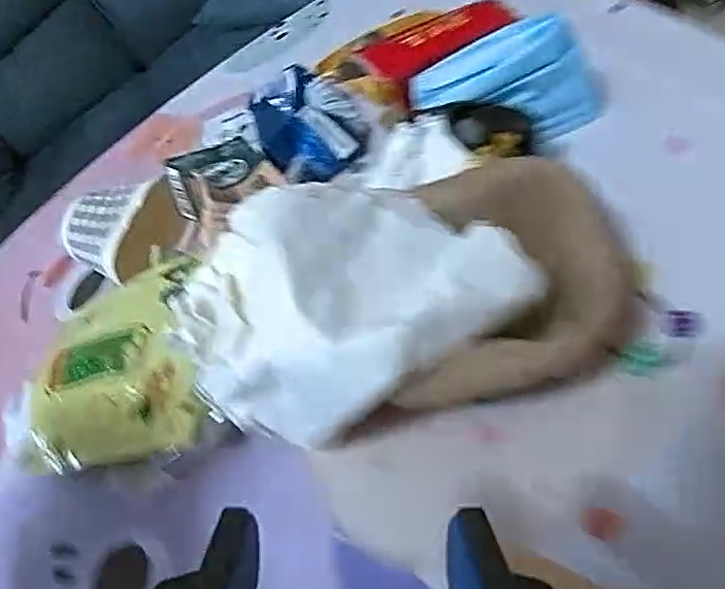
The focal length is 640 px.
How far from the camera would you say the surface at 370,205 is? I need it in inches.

Roughly 8.8 inches from the viewpoint.

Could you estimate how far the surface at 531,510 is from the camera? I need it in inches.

Estimated at 7.7 inches.

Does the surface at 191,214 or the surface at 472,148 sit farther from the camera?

The surface at 191,214 is farther.

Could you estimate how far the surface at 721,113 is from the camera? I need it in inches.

Looks like 10.4 inches.

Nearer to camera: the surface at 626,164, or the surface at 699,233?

The surface at 699,233 sits closer.

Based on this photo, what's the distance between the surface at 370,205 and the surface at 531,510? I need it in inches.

It's about 4.7 inches.

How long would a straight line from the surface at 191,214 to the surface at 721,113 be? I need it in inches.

Around 11.7 inches.

